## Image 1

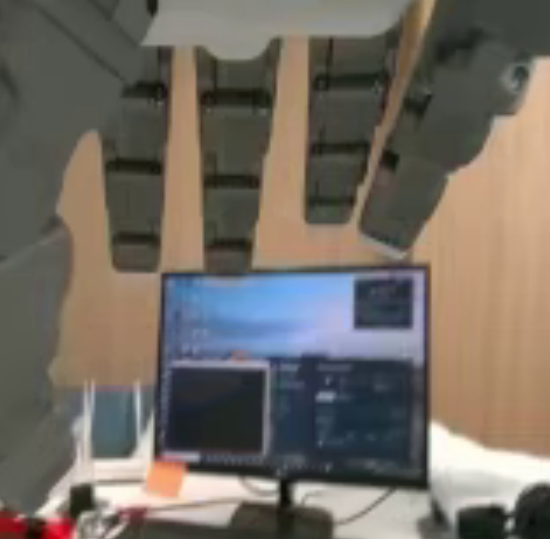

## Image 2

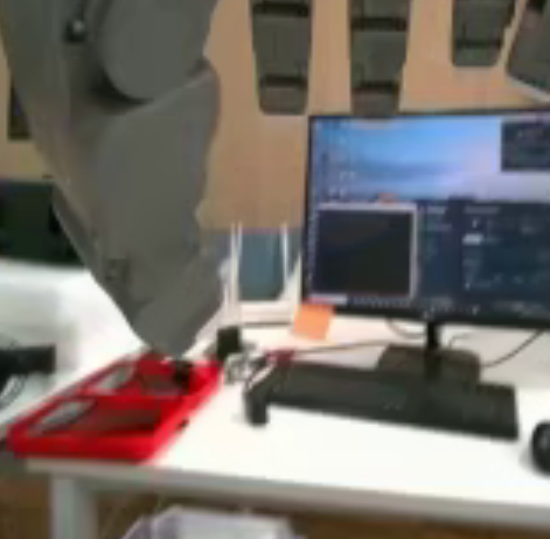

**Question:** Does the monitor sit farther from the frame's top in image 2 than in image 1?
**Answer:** No.

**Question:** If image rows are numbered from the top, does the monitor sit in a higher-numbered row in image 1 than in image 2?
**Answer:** Yes.

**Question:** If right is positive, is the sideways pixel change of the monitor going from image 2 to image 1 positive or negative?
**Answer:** Negative.

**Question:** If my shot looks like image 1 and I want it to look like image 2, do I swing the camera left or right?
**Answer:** Left.

